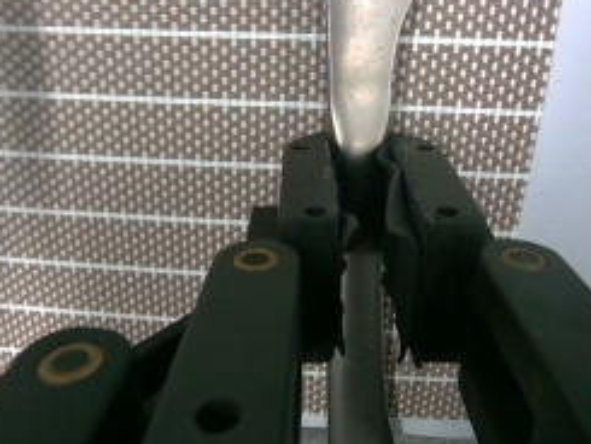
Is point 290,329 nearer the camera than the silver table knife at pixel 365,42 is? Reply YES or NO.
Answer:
YES
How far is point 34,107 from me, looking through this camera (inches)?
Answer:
4.6 in
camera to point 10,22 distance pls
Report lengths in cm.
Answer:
10.9 cm
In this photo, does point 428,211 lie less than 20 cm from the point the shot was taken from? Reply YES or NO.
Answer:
YES
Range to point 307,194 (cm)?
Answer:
8.6 cm
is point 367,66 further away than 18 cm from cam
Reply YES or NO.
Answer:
NO
